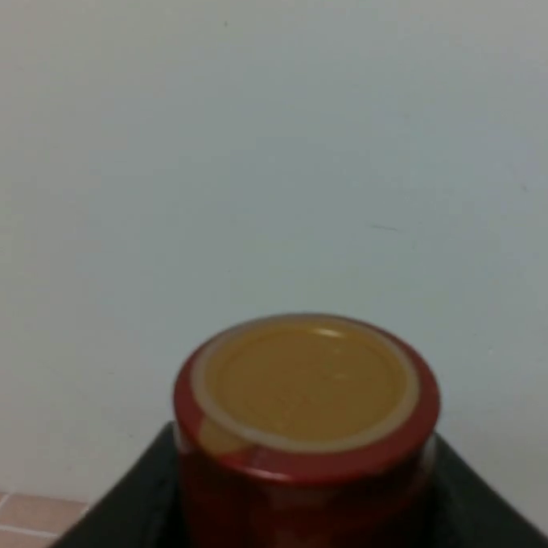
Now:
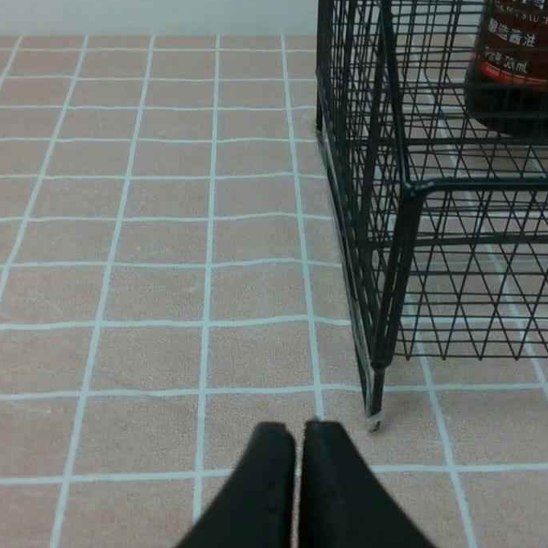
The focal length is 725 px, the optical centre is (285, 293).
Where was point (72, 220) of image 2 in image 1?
out of view
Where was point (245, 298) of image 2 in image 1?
out of view
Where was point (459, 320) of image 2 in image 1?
out of view
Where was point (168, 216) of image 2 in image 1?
out of view
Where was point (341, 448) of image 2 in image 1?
on the gripper
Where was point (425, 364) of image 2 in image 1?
out of view
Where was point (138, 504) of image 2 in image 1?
out of view
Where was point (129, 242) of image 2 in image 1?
out of view
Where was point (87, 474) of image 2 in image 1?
out of view
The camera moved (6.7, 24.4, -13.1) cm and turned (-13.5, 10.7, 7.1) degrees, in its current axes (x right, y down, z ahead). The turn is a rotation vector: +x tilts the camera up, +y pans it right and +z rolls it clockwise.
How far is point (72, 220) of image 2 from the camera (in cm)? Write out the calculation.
Same point in image 1: out of view, so can't triangulate
Estimated depth ≈ 39.0 cm
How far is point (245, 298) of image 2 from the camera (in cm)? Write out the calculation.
Same point in image 1: out of view, so can't triangulate
Estimated depth ≈ 35.0 cm
